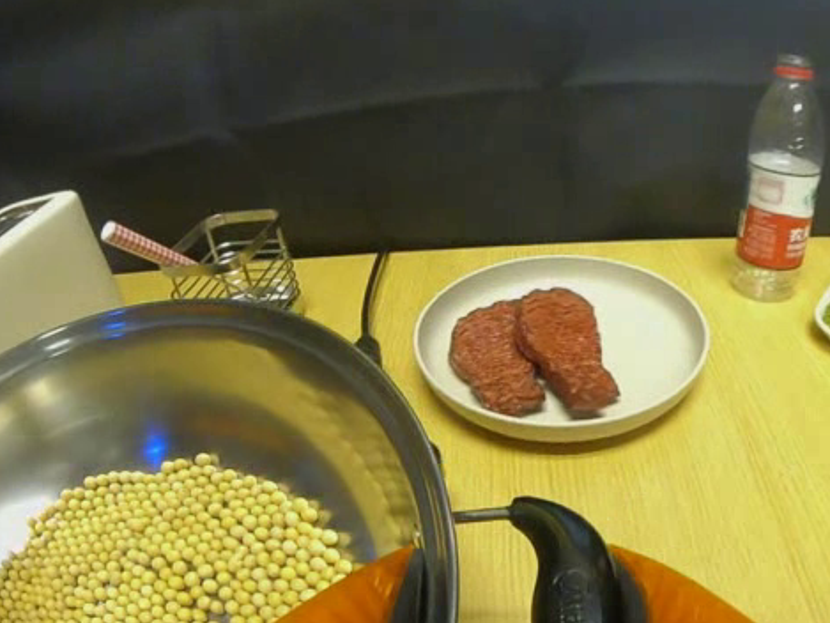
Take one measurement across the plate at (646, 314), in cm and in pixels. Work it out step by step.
Physical size ≈ 20.3 cm
Opposite edges: (415, 349), (707, 349)
Size in the image = 707 − 415 = 292 px
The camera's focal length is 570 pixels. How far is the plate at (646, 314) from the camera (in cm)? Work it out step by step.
Distance = focal length × physical size ÷ size in the image = 570 × 20.3 ÷ 292 = 39.6 cm
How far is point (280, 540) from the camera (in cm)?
19.4
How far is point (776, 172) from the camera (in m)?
0.39
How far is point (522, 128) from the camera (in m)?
0.50
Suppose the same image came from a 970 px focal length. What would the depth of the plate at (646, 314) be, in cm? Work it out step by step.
Distance = focal length × physical size ÷ size in the image = 970 × 20.3 ÷ 292 = 67.4 cm
